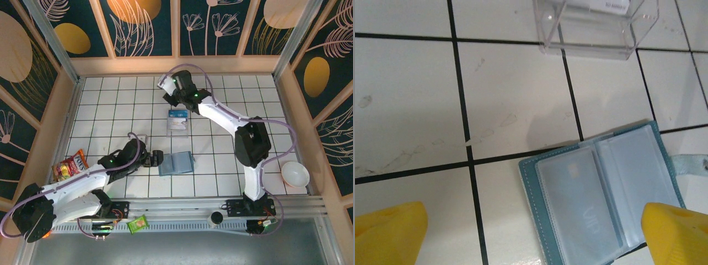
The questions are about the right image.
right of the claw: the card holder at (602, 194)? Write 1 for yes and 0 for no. 1
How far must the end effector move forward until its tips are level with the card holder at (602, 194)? 75 mm
